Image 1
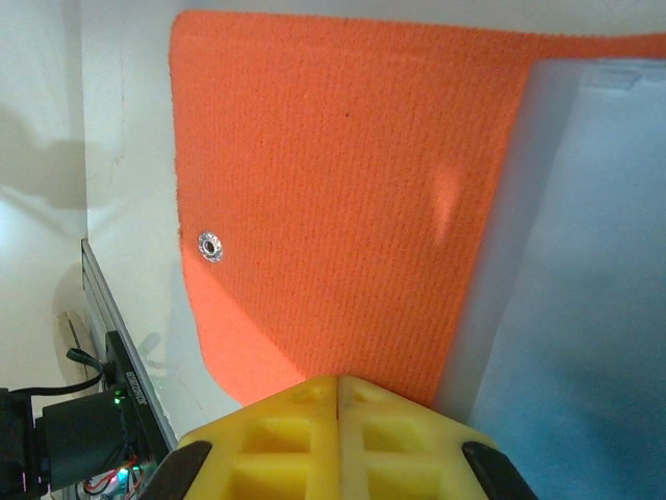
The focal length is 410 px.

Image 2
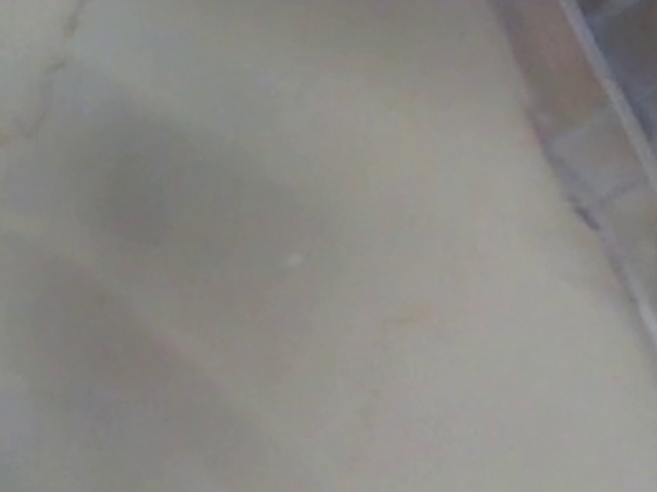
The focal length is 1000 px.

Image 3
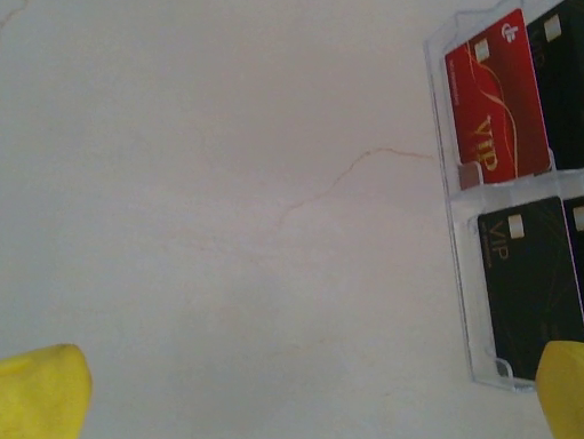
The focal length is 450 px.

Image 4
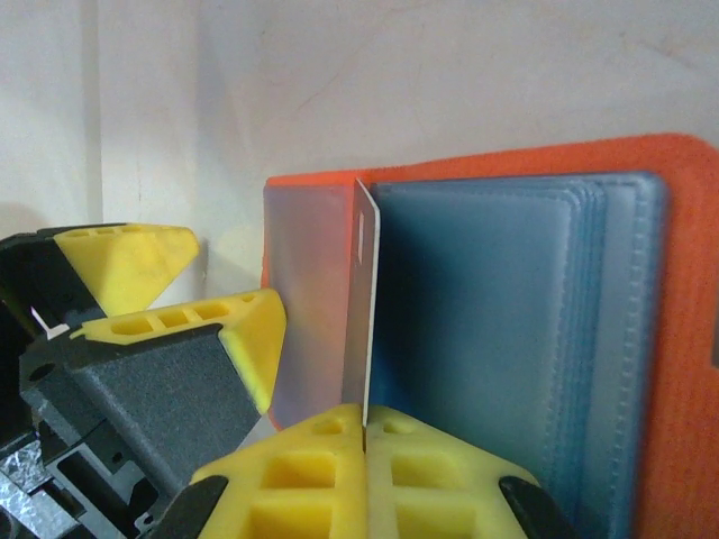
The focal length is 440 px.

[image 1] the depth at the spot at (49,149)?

495 millimeters.

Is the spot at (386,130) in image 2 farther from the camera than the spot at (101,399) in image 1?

No.

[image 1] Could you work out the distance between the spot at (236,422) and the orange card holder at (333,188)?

56 millimeters.

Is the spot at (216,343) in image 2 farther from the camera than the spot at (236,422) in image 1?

Yes.

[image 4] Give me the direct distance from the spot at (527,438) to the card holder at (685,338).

29 millimeters.

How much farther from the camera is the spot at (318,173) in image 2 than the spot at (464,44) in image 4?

191 millimeters.

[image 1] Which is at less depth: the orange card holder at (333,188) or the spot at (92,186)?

The orange card holder at (333,188).

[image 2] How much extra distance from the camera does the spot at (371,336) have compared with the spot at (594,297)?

45 millimeters.

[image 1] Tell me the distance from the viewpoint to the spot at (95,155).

431 millimeters.

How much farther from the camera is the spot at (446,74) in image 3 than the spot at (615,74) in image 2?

37 millimeters.

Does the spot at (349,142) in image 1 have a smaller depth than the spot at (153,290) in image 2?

Yes.

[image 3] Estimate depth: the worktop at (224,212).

239 millimeters.

